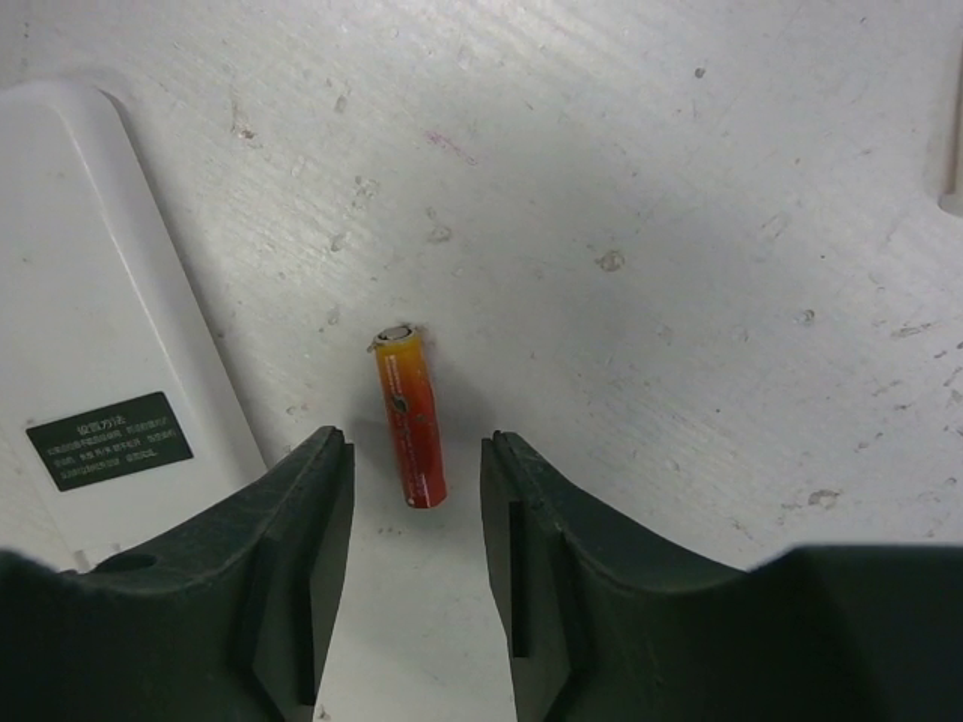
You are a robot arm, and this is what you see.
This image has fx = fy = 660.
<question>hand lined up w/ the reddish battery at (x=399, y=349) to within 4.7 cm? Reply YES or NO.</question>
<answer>YES.</answer>
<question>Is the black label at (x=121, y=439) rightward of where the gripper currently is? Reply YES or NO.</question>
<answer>NO.</answer>
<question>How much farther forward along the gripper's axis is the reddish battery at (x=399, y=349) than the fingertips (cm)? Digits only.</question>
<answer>1</answer>
